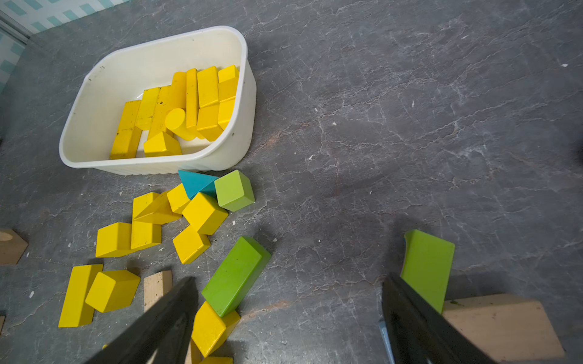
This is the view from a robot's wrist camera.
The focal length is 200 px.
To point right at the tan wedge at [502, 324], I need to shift 14.2 cm to the right and 5.5 cm down.
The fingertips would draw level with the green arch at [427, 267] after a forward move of 4.7 cm.
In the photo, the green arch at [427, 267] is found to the right of the gripper.
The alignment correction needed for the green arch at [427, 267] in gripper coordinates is 10.5 cm to the right and 3.9 cm down.
